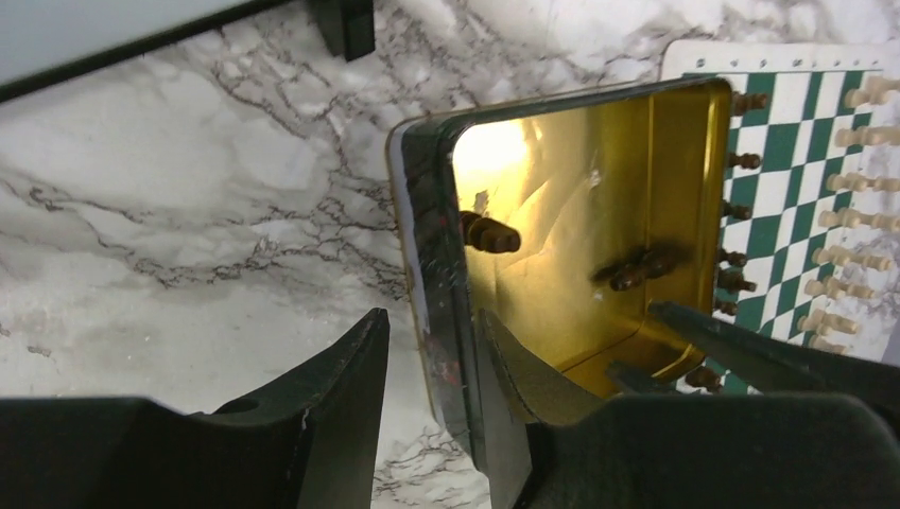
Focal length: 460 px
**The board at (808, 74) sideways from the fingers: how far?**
11.3 inches to the right

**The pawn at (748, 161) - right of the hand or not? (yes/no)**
yes

